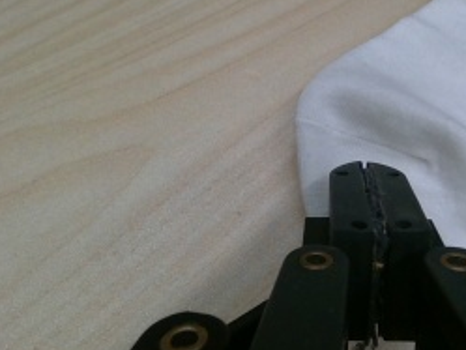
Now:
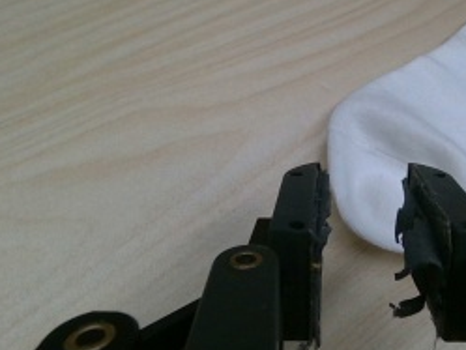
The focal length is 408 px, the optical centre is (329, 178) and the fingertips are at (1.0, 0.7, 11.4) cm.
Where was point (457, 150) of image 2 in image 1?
[462, 130]
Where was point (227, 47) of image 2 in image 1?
[131, 38]
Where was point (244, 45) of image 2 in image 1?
[153, 33]
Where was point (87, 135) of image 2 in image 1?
out of view
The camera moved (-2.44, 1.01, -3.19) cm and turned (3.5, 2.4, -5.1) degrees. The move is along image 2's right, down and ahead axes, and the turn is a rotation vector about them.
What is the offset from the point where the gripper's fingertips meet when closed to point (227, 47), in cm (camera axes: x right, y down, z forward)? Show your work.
Match in image 1: (131, 38)
Lens distortion: small
With the camera's turn undone = (131, 38) rotated by (-3.5, -2.4, 5.1) degrees = (126, 45)
Parallax in x = 126 - 227 = -101 px
Pixels from centre = 126 - 329 = -203 px
Depth = (focal length * move right - pixels from centre * move ahead) / parallax = (408 * (-2.44) - (-203) * (-3.19)) / (-101) = (-995.52 - 647.57) / (-101) = -1643.09 / (-101) = 16.3 cm
Right of the camera = (x - centre x) * depth / focal length = (227 - 329) * 16.3 / 408 = -4.1 cm
Down from the camera = (y - centre y) * depth / focal length = (47 - 178) * 16.3 / 408 = -5.2 cm
Offset = (right, down, depth) - fingertips = (-4.1, -5.2, 16.3) - (1.0, 0.7, 11.4) = (-5.1, -5.9, 4.9) cm
Would the fingertips close on that exact spot? no
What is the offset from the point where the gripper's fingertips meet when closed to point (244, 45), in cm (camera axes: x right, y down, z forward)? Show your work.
Match in image 1: (153, 33)
Lens distortion: small
With the camera's turn undone = (153, 33) rotated by (-3.5, -2.4, 5.1) degrees = (149, 42)
Parallax in x = 149 - 244 = -95 px
Pixels from centre = 149 - 329 = -180 px
Depth = (focal length * move right - pixels from centre * move ahead) / parallax = (408 * (-2.44) - (-180) * (-3.19)) / (-95) = (-995.52 - 574.2) / (-95) = -1569.72 / (-95) = 16.5 cm
Right of the camera = (x - centre x) * depth / focal length = (244 - 329) * 16.5 / 408 = -3.4 cm
Down from the camera = (y - centre y) * depth / focal length = (45 - 178) * 16.5 / 408 = -5.4 cm
Offset = (right, down, depth) - fingertips = (-3.4, -5.4, 16.5) - (1.0, 0.7, 11.4) = (-4.4, -6.1, 5.1) cm
Would the fingertips close on that exact spot? no
